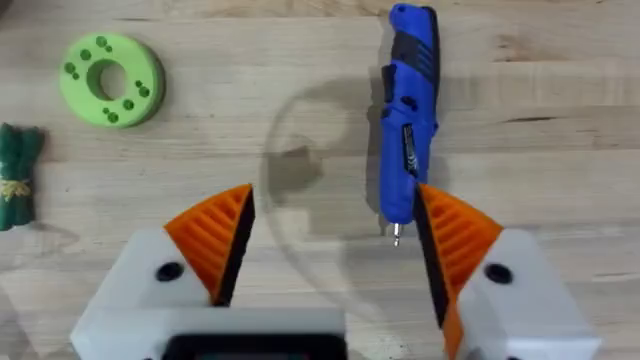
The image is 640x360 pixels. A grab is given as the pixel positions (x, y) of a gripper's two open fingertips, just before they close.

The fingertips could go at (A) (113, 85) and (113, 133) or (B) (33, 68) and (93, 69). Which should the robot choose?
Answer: A

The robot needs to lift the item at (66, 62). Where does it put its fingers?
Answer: [[118, 80], [127, 26]]

